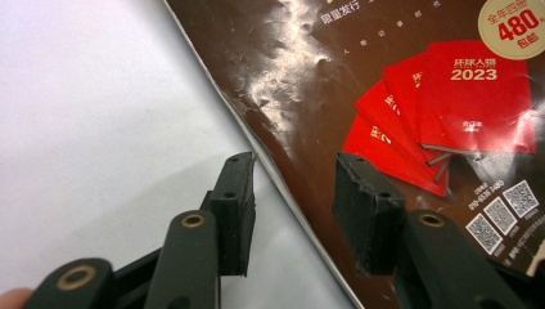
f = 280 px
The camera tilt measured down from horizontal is 56°.
